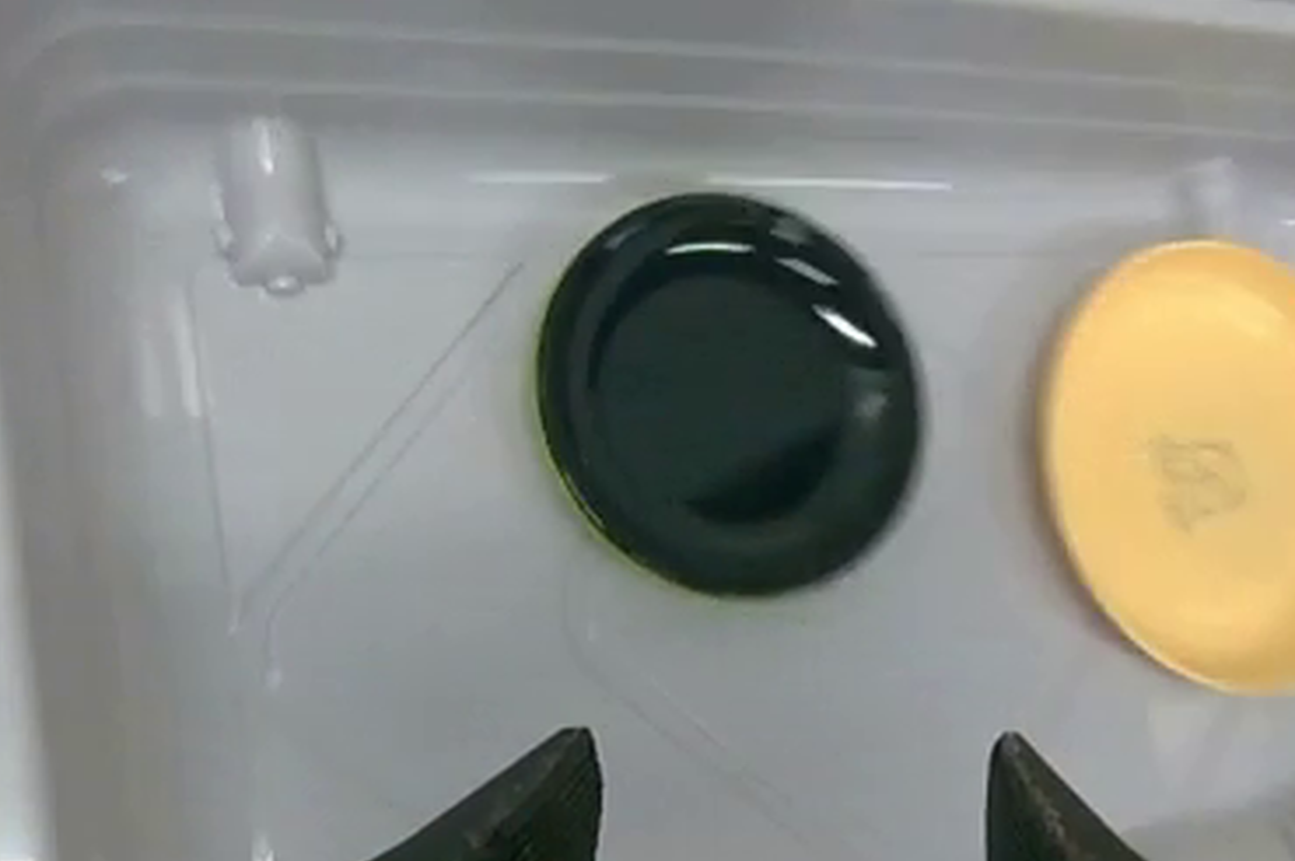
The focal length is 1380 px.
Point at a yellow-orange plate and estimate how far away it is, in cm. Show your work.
Position in the image: (1226, 453)
Opposite edges: (1225, 246), (1225, 687)
Apparent size = 687 - 246 = 441 px
Real size: about 19.6 cm
Depth = focal length * real size / apparent size = 1380 * 19.6 / 441 = 61.3 cm
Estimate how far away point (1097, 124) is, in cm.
57.0
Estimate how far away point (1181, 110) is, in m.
0.572
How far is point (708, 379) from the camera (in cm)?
50.5
